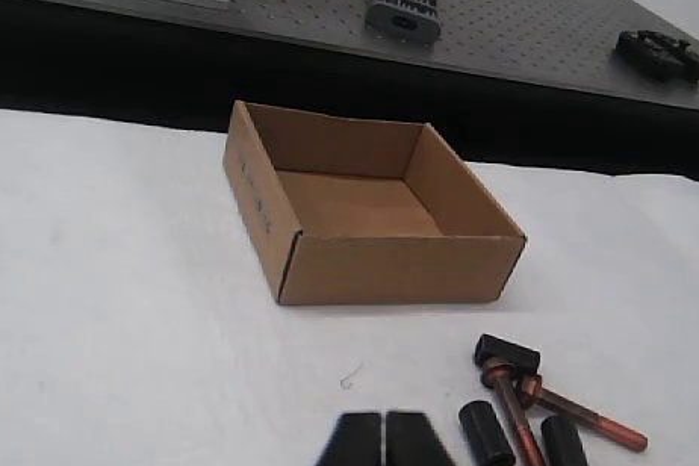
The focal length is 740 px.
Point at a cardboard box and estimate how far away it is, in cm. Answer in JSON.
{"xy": [365, 212], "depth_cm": 50.6}
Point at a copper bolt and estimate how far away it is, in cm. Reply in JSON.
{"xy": [533, 394], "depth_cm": 39.0}
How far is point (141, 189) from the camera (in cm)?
45.5
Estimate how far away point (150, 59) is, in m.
0.551
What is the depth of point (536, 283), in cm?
50.3
